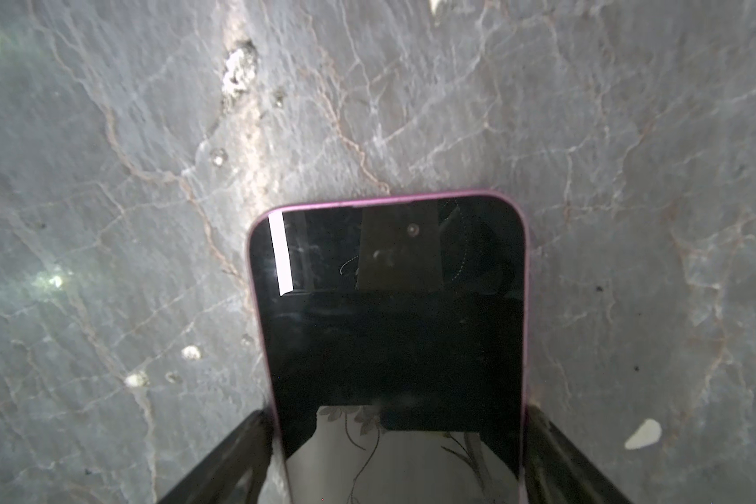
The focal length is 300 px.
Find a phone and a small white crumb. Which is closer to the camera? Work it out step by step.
Phone: pixel (391, 282), depth ≈ 7.8 cm
Small white crumb: pixel (649, 431), depth ≈ 9.9 cm
Depths: 7.8 < 9.9
Answer: phone
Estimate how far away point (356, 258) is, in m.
0.077
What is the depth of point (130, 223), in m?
0.084
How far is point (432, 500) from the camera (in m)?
0.094
